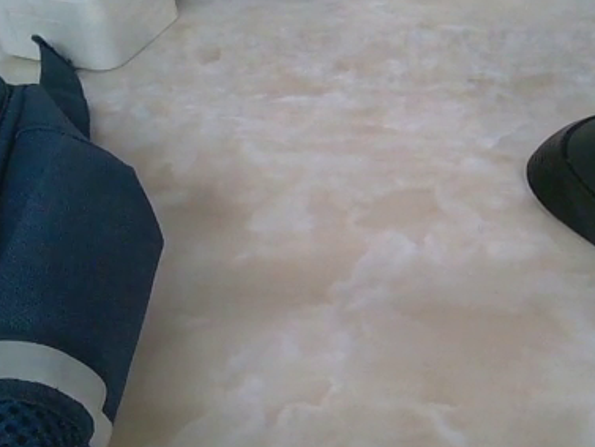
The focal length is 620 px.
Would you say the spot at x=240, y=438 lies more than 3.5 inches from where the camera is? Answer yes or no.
Yes.
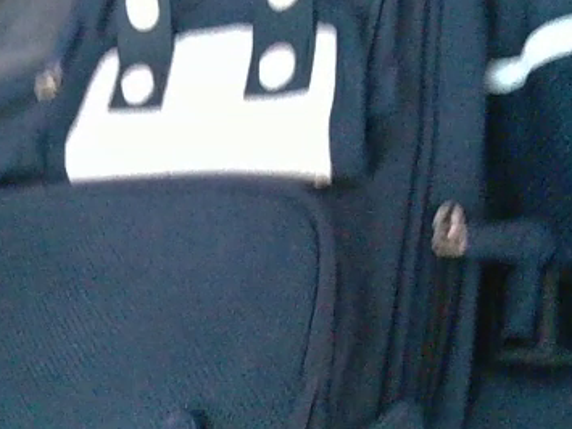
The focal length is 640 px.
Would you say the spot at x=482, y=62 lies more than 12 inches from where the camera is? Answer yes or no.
No.
